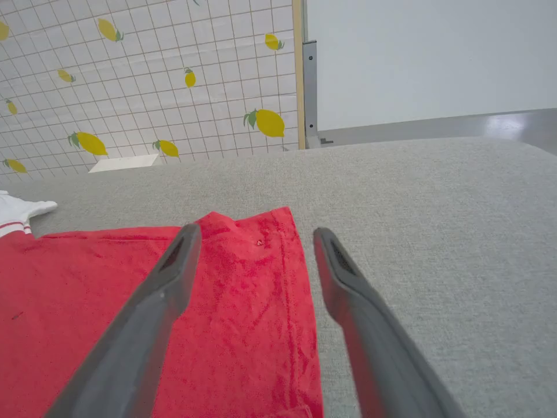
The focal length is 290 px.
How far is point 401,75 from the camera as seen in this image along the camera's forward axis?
0.955 m

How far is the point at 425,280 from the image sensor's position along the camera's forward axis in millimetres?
212

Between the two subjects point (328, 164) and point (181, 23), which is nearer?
point (328, 164)

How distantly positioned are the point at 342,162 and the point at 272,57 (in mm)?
524

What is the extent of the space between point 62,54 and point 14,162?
19.63 inches

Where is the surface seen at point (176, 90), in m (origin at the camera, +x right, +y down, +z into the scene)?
(-0.290, -0.339, 0.790)

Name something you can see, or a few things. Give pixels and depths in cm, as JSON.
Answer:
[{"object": "hem", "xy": [303, 302], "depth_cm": 19.9}]

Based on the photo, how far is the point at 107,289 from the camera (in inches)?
8.49

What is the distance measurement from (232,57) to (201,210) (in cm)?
60.7

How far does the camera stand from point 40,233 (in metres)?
0.281

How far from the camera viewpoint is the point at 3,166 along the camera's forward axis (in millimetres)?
940

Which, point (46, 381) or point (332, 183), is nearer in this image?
point (46, 381)

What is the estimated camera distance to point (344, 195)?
0.970ft

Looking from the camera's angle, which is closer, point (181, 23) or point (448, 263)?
point (448, 263)

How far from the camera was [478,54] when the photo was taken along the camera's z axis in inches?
36.31

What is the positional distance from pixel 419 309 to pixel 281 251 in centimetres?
10.1

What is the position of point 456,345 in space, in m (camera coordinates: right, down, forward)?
(0.104, 0.080, 0.177)

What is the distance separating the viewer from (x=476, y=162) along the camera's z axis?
1.100ft
